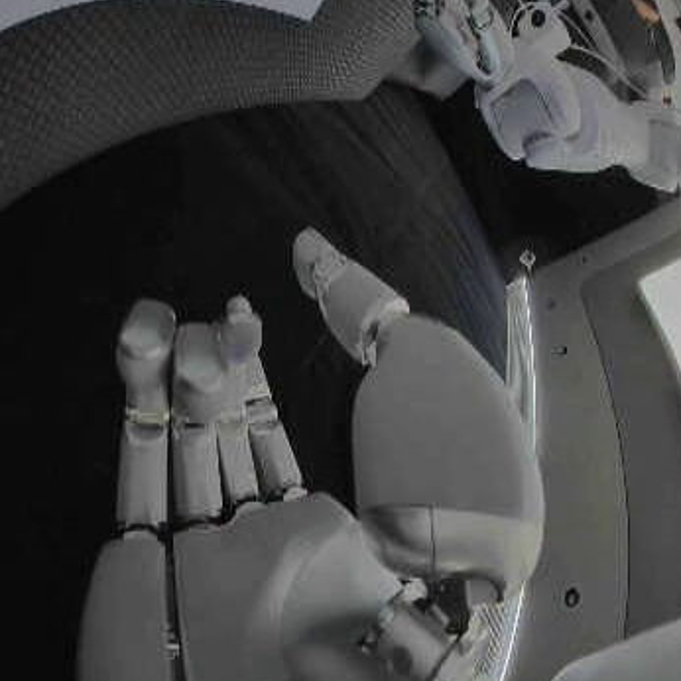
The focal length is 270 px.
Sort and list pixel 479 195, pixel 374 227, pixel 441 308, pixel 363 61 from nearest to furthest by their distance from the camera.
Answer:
pixel 363 61
pixel 374 227
pixel 441 308
pixel 479 195

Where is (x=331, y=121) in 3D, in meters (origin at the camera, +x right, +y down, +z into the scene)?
(-0.022, -0.817, 1.074)

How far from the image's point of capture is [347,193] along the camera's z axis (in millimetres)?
1016

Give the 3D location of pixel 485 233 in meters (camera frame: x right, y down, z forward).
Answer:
(1.510, -0.878, 2.460)

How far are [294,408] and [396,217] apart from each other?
0.962 meters

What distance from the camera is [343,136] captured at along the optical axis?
1.101 m

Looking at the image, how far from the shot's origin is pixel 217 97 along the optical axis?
0.262 m

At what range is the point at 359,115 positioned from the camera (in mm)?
1267

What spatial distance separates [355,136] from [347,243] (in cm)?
57.4

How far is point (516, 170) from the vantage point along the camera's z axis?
6.772 feet

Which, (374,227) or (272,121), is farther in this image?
(374,227)

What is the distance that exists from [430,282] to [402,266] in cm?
24.4

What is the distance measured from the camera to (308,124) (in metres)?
0.944

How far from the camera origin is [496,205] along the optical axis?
2.328 meters

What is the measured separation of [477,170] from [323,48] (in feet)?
8.475

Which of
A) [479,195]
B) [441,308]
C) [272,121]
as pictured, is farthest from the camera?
[479,195]

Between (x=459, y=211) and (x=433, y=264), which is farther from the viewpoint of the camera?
(x=459, y=211)

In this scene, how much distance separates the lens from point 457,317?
1.488 meters

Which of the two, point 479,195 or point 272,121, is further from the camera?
point 479,195

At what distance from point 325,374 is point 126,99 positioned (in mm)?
616

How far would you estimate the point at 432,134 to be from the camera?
6.858 feet

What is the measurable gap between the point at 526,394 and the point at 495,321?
0.550m

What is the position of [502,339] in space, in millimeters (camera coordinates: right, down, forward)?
(1427, -10, 2103)
